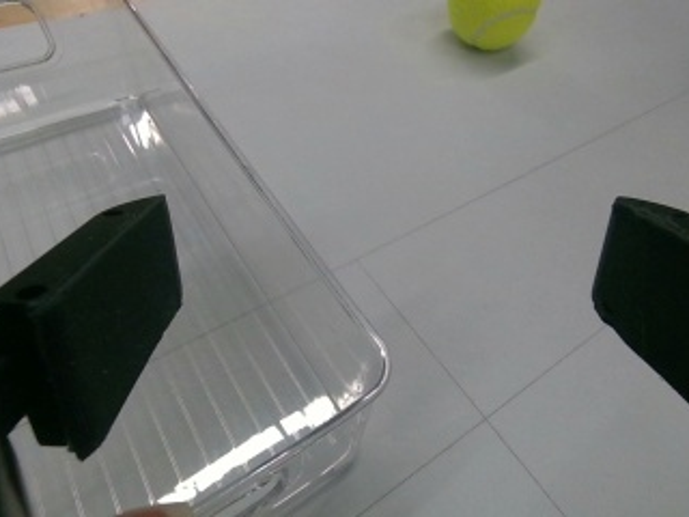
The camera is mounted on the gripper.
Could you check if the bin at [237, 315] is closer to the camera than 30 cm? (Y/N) Y.
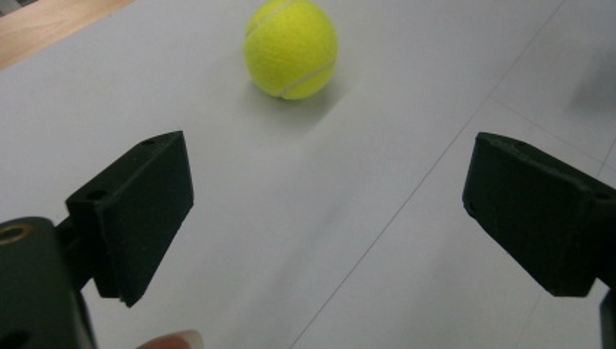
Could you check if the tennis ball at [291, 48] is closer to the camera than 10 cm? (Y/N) N.
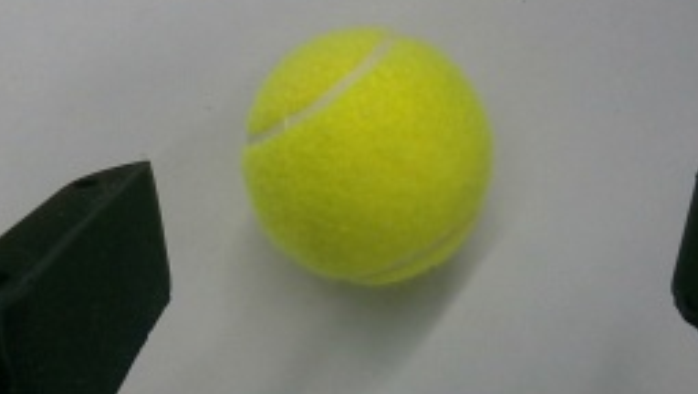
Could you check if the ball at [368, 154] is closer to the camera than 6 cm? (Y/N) N.
